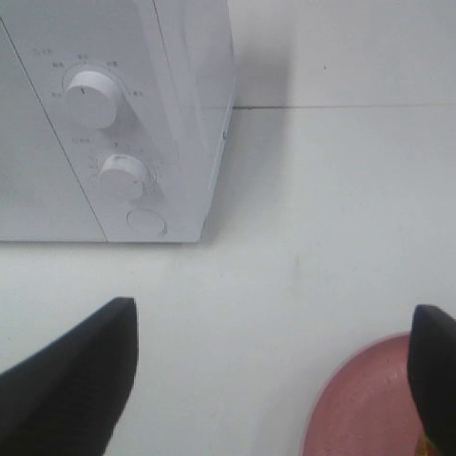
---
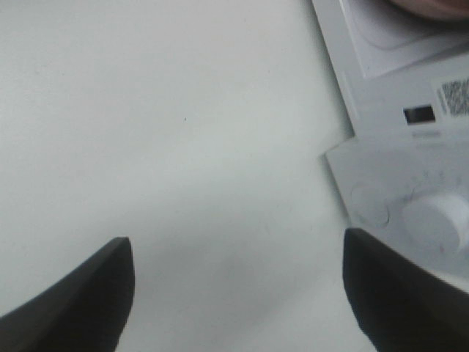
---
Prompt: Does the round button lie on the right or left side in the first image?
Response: left

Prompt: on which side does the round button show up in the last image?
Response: right

